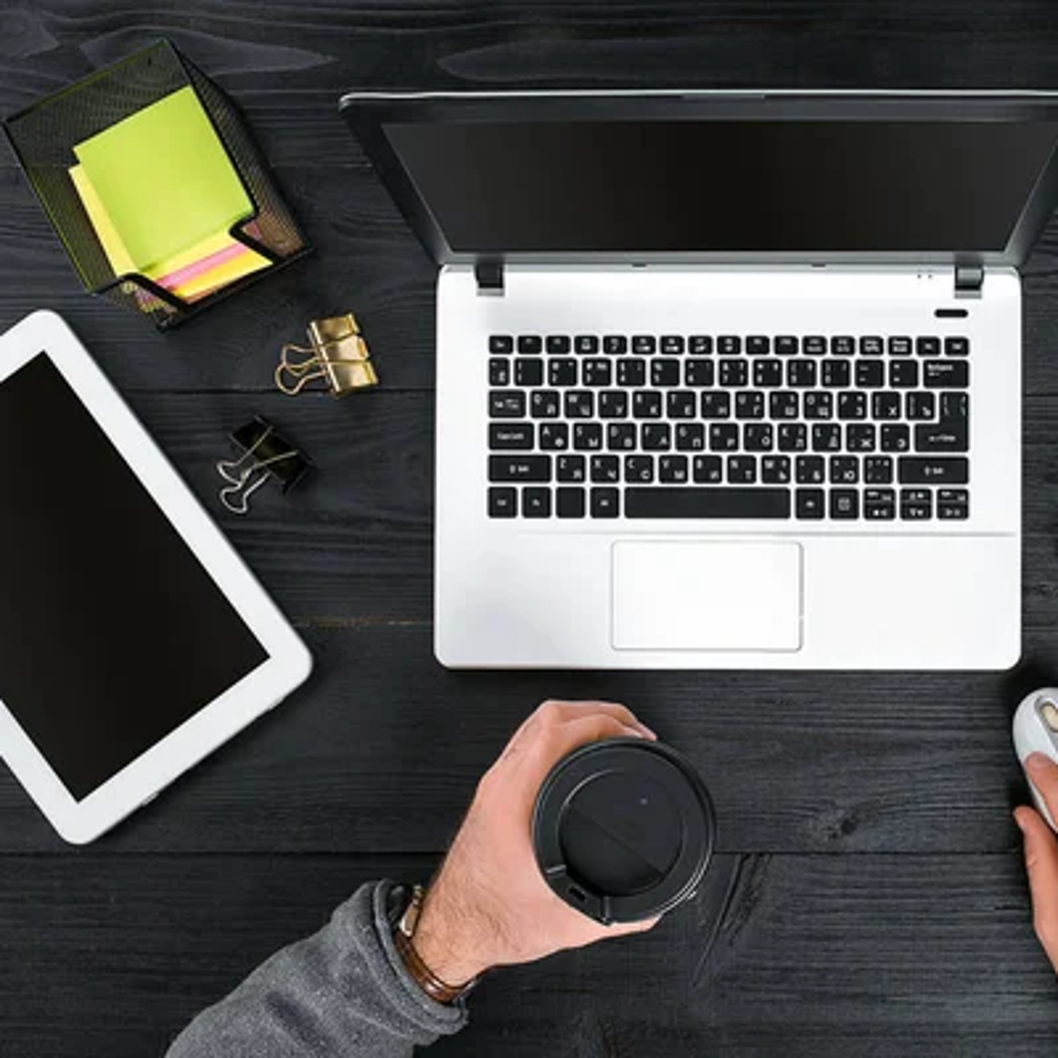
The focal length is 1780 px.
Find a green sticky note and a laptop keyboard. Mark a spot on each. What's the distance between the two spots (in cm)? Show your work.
Green sticky note: pixel (165, 178), depth ≈ 96.7 cm
Laptop keyboard: pixel (731, 429), depth ≈ 99.1 cm
Gap in the image plane ≈ 33.6 cm
Depth gap = 99.1 - 96.7 = 2.4 cm
Distance = √(gap in the image plane² + depth gap²) = √(33.6² + 2.4²) = 33.7 cm
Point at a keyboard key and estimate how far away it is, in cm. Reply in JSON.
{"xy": [710, 503], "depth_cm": 99.1}
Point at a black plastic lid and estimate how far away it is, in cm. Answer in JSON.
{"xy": [622, 829], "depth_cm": 86.7}
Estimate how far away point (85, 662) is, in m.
0.985
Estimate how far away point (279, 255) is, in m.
1.005
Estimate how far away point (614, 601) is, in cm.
99.4
